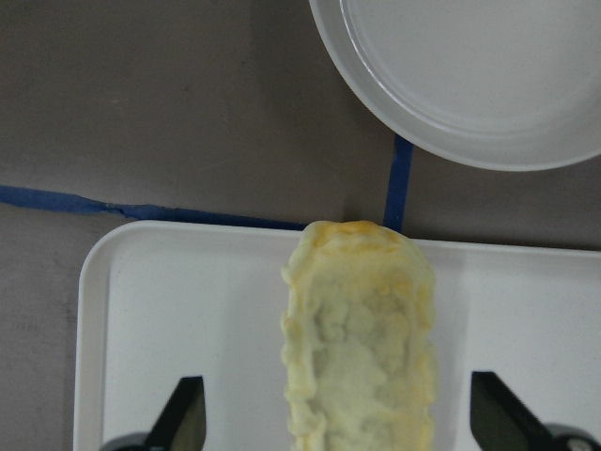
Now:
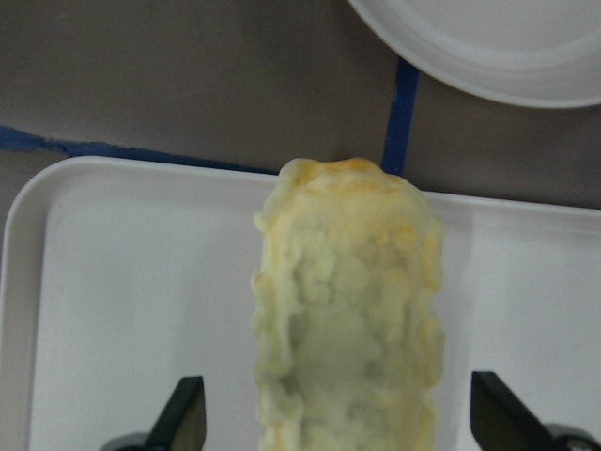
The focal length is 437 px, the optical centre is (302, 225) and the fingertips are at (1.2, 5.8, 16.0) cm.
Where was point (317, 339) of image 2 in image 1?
[335, 369]
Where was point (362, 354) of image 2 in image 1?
[371, 381]
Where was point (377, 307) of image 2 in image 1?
[382, 344]
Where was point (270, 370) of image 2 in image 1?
[299, 394]
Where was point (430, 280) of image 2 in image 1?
[424, 321]
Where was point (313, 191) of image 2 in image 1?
[328, 252]
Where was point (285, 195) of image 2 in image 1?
[306, 256]
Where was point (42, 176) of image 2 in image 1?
[107, 237]
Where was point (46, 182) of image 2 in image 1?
[110, 242]
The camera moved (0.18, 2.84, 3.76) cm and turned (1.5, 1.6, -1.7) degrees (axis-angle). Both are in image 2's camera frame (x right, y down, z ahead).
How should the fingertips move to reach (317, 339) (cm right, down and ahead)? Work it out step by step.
Match in image 1: (335, 369)
Lens distortion: small
Corrected for the turn = (335, 369) rotated by (-1.5, -1.6, 1.7) degrees = (319, 382)
Shift in y = 382 - 339 = 43 px
Pixels from centre = 382 - 225 = 157 px
Depth = (focal length * move down - pixels from centre * move ahead) / shift = (437 * 2.84 - 157 * 3.76) / 43 = (1241.08 - 590.32) / 43 = 650.76 / 43 = 15.1 cm
Right of the camera = (x - centre x) * depth / focal length = (317 - 302) * 15.1 / 437 = 0.5 cm
Down from the camera = (y - centre y) * depth / focal length = (339 - 225) * 15.1 / 437 = 3.9 cm
From the fingertips = (right, down, depth) - fingertips = (0.5, 3.9, 15.1) - (1.2, 5.8, 16.0) = (-0.7, -1.9, -0.9) cm
If I closed now, would that point be between the fingertips? no
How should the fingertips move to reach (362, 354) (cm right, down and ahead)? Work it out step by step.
Match in image 1: (371, 381)
Lens distortion: small
Corrected for the turn = (371, 381) rotated by (-1.5, -1.6, 1.7) degrees = (354, 395)
Shift in y = 395 - 354 = 41 px
Pixels from centre = 395 - 225 = 170 px
Depth = (focal length * move down - pixels from centre * move ahead) / shift = (437 * 2.84 - 170 * 3.76) / 41 = (1241.08 - 639.2) / 41 = 601.88 / 41 = 14.7 cm
Right of the camera = (x - centre x) * depth / focal length = (362 - 302) * 14.7 / 437 = 2.0 cm
Down from the camera = (y - centre y) * depth / focal length = (354 - 225) * 14.7 / 437 = 4.3 cm
From the fingertips = (right, down, depth) - fingertips = (2.0, 4.3, 14.7) - (1.2, 5.8, 16.0) = (0.8, -1.5, -1.3) cm
If I closed now, would that point be between the fingertips? maybe
